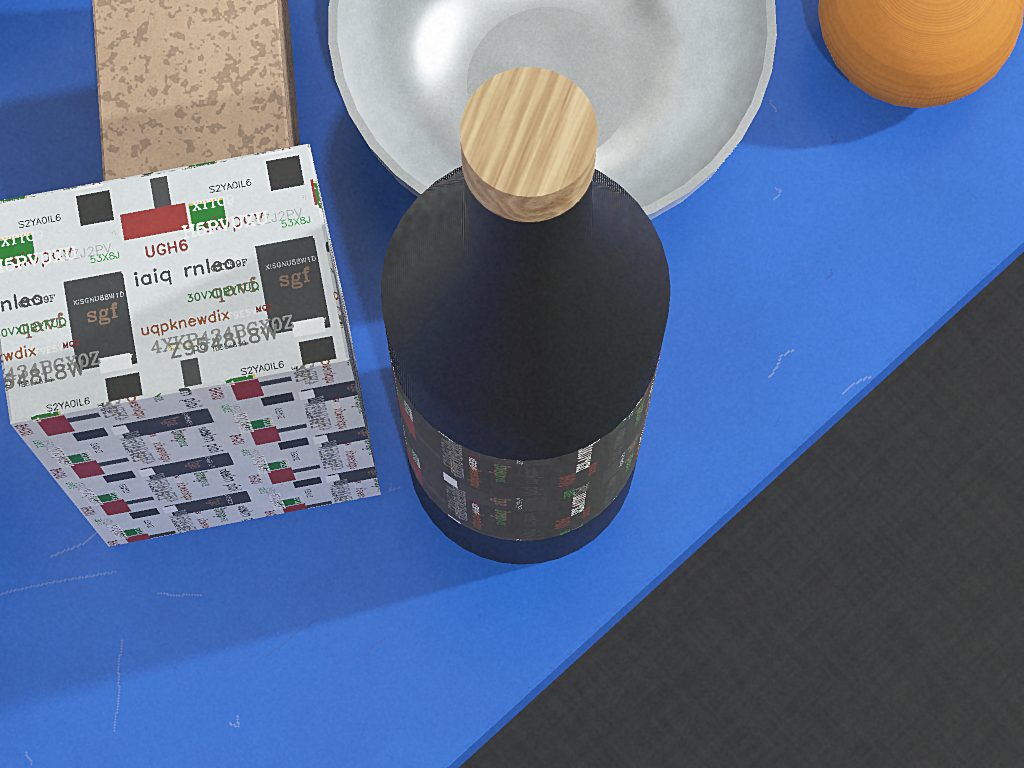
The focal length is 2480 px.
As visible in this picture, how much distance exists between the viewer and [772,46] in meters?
0.80

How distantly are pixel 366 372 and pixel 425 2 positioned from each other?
0.13 metres

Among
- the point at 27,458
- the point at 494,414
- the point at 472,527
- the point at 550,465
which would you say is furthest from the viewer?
the point at 27,458

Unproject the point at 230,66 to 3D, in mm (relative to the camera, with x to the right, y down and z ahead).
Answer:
(-90, -101, 789)

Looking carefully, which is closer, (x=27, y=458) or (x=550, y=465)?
(x=550, y=465)

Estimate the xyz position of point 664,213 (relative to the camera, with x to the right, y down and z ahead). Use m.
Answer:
(0.052, -0.059, 0.850)

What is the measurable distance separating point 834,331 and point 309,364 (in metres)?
0.24

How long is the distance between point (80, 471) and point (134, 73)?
0.14 metres

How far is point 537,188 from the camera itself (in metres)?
0.53

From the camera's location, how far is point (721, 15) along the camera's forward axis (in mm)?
840

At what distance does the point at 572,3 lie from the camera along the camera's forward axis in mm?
866

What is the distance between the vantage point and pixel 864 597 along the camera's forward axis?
1469 millimetres

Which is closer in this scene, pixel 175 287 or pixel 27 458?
pixel 175 287

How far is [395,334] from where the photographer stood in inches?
25.27

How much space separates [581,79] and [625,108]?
1.9 cm

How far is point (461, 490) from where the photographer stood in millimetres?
731

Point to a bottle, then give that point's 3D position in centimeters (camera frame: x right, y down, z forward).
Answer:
(524,327), at (0.3, -1.4, 60.7)

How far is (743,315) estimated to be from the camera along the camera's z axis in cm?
84.1
